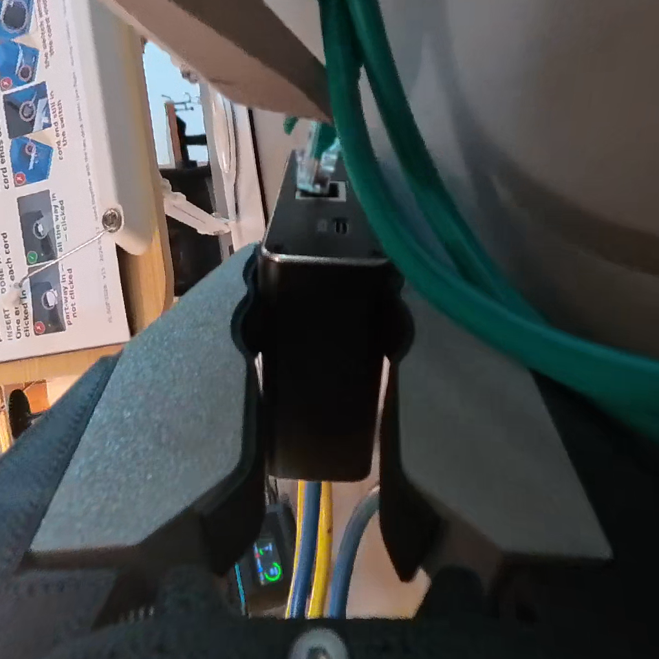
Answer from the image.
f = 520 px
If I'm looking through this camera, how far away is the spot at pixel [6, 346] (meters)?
0.309 meters

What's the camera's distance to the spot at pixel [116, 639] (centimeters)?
5.3 centimeters

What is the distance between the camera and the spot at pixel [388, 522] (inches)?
3.2 inches

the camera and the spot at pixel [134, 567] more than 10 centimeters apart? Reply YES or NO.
NO

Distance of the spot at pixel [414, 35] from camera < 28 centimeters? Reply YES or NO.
YES

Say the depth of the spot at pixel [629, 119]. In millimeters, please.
77 millimeters

